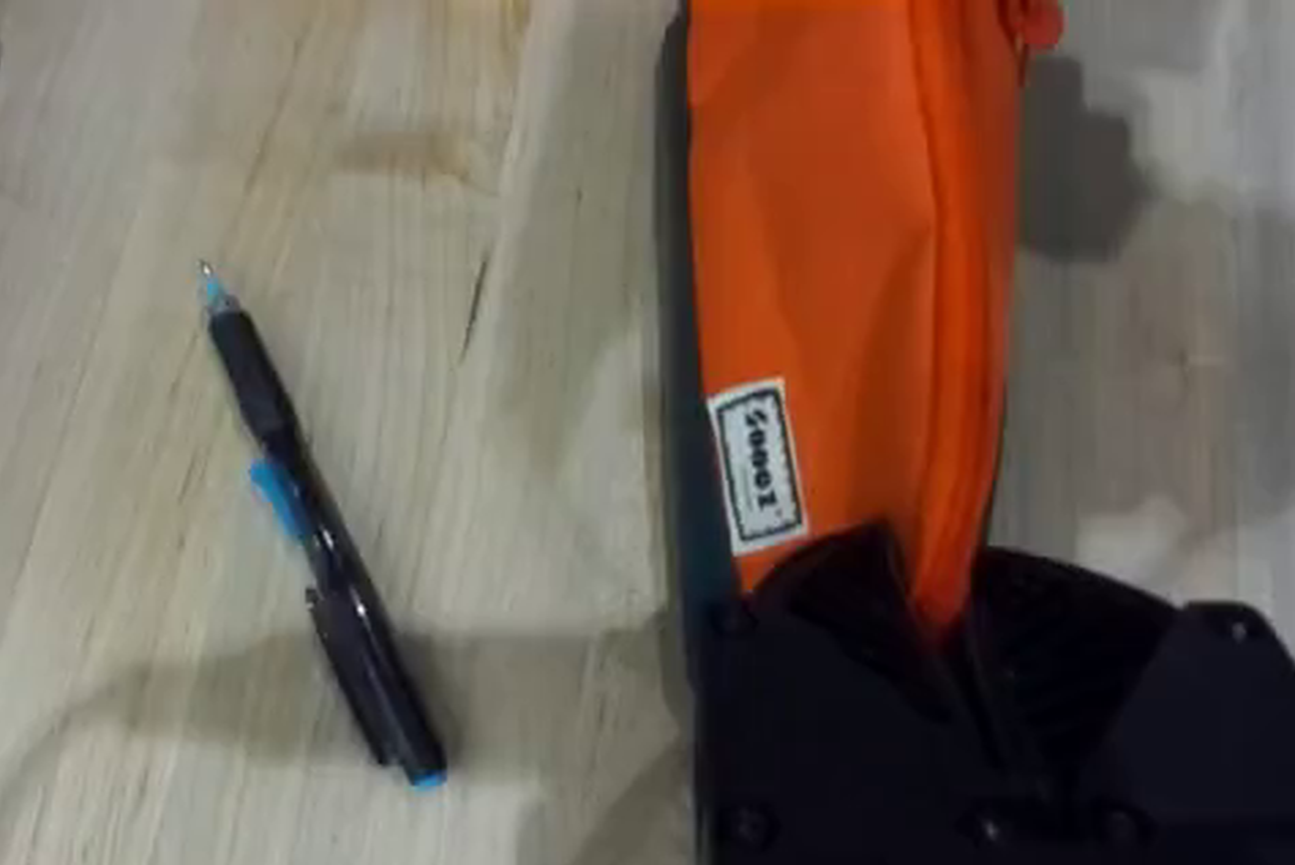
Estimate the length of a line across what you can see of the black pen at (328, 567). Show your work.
Physical size ≈ 14.8 cm
Endpoints: (204, 262), (419, 788)
Size in the image = √((419 - 204)² + (788 - 262)²) = 568 px
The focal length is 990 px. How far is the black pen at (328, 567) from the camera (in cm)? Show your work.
Distance = focal length · physical size / size in the image = 990 · 14.8 / 568 = 25.8 cm
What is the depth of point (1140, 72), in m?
0.330
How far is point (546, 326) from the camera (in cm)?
27.2
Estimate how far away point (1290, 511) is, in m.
0.294
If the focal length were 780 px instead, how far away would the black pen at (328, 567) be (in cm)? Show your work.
Distance = focal length · physical size / size in the image = 780 · 14.8 / 568 = 20.3 cm
